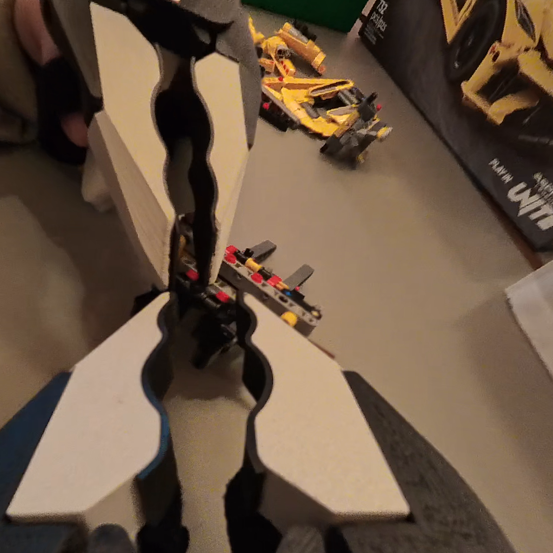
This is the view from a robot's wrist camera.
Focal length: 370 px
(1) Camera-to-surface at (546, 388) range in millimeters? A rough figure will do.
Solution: 305 mm
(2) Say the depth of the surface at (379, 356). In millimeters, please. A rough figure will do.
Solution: 257 mm
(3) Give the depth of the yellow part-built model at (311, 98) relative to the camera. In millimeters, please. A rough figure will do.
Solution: 426 mm
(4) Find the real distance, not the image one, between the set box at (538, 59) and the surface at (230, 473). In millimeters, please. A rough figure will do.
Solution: 461 mm
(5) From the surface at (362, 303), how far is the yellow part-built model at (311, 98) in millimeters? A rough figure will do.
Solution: 246 mm
